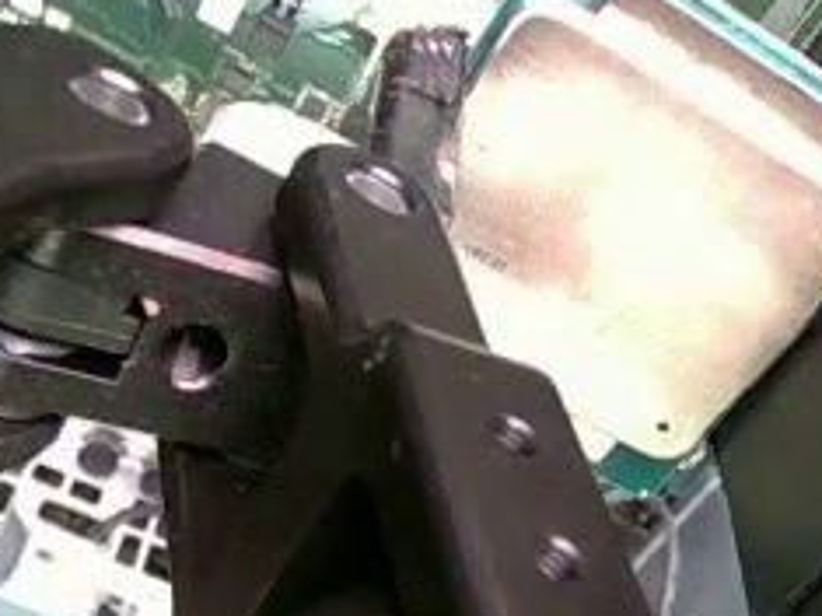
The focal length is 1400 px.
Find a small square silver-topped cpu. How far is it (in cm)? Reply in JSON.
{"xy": [659, 211], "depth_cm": 14.3}
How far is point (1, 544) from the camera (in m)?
0.275
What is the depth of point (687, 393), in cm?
15.8
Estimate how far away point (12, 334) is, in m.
0.103
